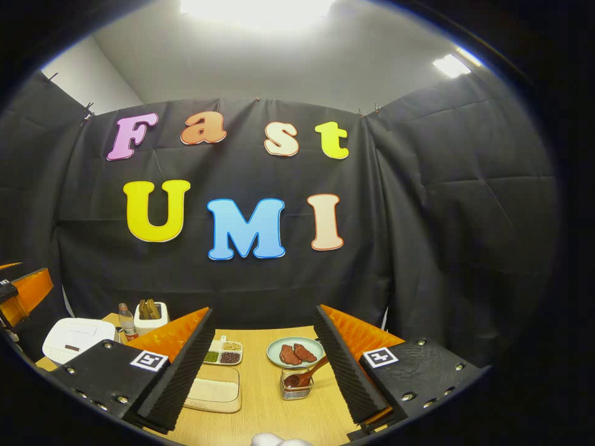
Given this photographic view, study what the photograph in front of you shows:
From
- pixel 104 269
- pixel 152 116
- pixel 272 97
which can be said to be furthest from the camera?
pixel 272 97

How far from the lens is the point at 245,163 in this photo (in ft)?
2.901

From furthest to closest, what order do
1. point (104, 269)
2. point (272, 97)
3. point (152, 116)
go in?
1. point (272, 97)
2. point (152, 116)
3. point (104, 269)

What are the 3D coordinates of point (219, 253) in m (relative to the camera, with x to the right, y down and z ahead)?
(-0.334, 0.148, 0.803)

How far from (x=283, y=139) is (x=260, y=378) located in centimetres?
117.7

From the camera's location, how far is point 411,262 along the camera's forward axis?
0.862 meters

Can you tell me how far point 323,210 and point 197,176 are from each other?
2.054 feet

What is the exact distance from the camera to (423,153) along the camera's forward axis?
2.766ft

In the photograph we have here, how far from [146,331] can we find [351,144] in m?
1.434

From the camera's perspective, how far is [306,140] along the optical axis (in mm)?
1034

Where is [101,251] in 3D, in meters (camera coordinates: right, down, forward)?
(-0.908, 0.154, 0.586)

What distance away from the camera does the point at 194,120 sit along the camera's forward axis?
2.691 feet

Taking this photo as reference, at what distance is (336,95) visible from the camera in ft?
5.722

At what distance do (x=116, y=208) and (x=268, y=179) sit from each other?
75.8cm

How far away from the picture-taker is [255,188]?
0.887 metres

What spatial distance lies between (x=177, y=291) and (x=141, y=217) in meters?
0.417

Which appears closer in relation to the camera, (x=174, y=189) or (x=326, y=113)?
(x=174, y=189)

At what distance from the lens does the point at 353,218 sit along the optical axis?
3.399 ft

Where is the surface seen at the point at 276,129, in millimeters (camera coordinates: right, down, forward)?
(-95, -574, 975)

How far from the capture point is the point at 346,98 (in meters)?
1.773

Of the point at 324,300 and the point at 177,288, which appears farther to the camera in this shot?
the point at 324,300

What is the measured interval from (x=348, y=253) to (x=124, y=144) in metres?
1.353

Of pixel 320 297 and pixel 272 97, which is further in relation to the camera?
pixel 272 97
